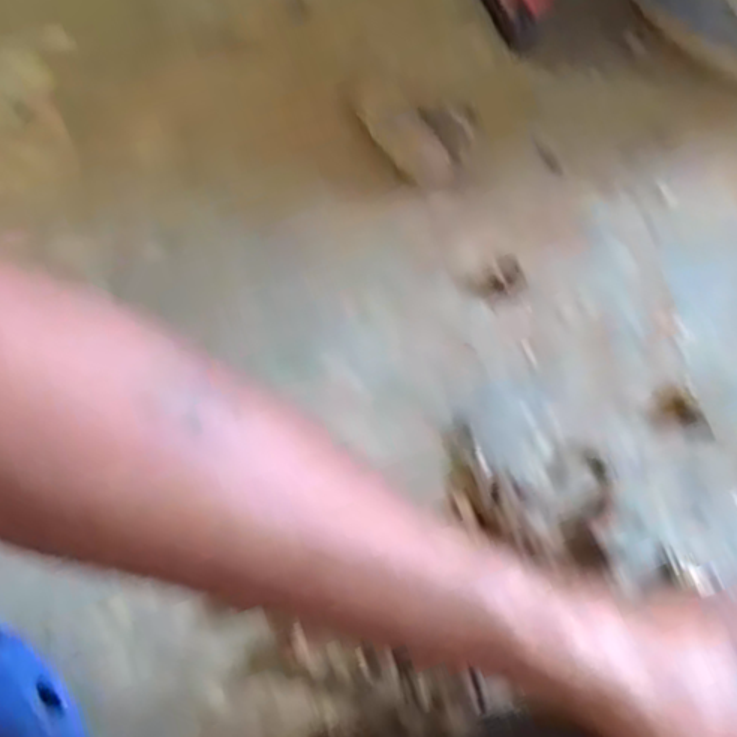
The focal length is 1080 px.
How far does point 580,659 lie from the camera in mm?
342

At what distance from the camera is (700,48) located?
1.722 ft

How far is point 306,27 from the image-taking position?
0.575 metres

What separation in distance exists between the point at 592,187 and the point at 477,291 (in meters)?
0.084

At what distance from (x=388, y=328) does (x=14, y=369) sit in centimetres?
27.4

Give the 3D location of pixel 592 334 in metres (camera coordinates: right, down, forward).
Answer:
(0.112, -0.017, 0.532)

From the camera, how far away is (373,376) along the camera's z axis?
54.2cm

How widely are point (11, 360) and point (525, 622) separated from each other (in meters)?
0.168

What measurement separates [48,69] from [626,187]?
31.6cm

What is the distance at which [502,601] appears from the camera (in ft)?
1.100

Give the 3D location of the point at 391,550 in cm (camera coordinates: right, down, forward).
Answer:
(0.8, 5.3, 32.9)

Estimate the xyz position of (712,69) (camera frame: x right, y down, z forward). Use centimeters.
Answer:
(17.8, -15.5, 53.4)

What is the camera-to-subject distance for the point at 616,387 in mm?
526

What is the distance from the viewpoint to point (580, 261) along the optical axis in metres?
0.541

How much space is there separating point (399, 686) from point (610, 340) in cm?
18.9

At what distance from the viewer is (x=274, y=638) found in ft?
1.683

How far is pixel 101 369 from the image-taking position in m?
0.302
